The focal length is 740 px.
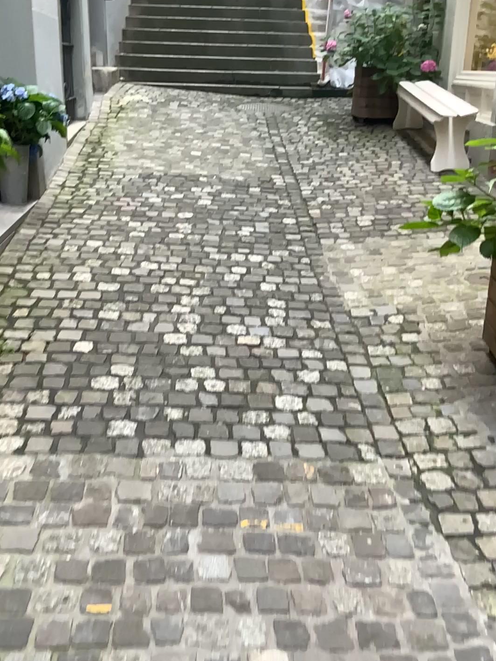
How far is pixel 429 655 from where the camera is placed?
174cm

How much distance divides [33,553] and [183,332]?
1.48m

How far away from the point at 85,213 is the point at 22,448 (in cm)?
260

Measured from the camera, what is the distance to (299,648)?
172 cm

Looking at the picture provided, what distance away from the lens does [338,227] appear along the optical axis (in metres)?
4.68

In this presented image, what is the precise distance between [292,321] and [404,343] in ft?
1.72

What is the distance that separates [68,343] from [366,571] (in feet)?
5.43

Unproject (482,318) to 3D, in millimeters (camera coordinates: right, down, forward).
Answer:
(982, -50, 3118)

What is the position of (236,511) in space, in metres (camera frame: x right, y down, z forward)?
(-0.03, 0.53, 2.17)

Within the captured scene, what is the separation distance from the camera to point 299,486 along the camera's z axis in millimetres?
2315

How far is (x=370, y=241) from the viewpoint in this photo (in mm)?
4455

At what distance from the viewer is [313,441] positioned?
8.41 ft

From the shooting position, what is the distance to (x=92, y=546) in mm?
1984

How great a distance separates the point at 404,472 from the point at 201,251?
2.15m

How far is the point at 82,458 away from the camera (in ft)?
7.77

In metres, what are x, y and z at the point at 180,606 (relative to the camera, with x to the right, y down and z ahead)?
(-0.17, 0.68, 1.81)

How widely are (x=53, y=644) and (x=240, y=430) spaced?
1.06 m

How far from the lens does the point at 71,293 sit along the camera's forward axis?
356 cm
